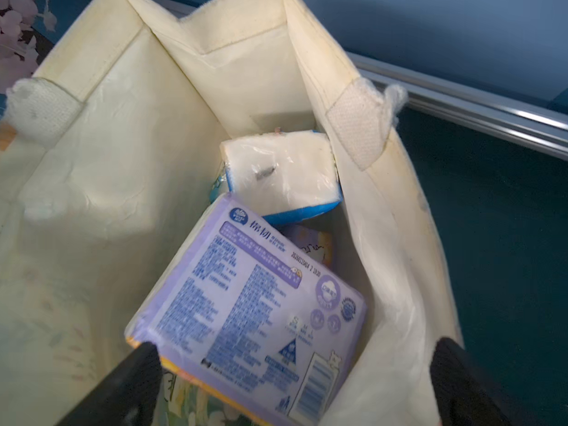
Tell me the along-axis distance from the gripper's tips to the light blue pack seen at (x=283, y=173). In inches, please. 5.6 in
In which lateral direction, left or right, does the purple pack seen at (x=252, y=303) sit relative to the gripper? Left
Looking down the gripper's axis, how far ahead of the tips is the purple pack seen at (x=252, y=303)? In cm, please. 6.3 cm
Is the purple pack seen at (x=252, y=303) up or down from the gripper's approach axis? Down
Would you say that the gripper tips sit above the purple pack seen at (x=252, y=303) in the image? No
